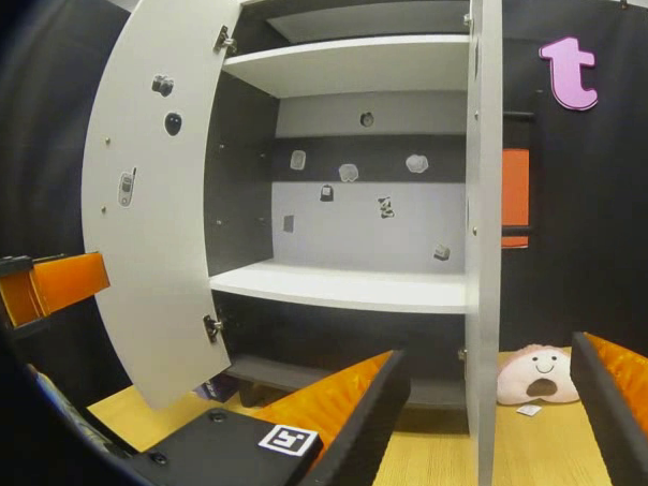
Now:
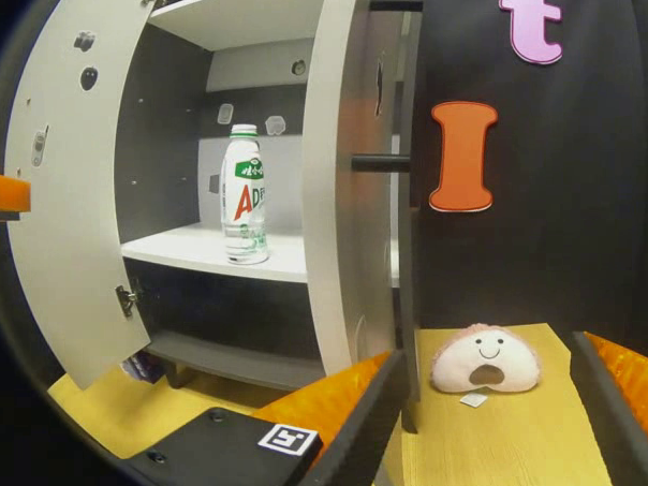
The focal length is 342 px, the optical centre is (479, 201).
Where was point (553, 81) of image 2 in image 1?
[591, 125]
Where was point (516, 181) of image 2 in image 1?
[565, 220]
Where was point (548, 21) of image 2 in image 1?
[584, 68]
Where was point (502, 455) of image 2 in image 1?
[558, 456]
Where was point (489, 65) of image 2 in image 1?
[535, 114]
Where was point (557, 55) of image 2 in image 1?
[593, 100]
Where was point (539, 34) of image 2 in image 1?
[576, 81]
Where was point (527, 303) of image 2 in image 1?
[573, 326]
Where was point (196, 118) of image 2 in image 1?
[269, 163]
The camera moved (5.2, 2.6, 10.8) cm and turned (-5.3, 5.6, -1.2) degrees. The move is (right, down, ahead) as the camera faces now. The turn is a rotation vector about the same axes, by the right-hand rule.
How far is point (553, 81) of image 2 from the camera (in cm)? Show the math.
In image 1: (591, 125)
Lens distortion: too large to triangulate
Depth ≈ 92.3 cm
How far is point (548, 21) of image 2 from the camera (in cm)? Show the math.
In image 1: (584, 68)
Lens distortion: too large to triangulate
Depth ≈ 91.5 cm
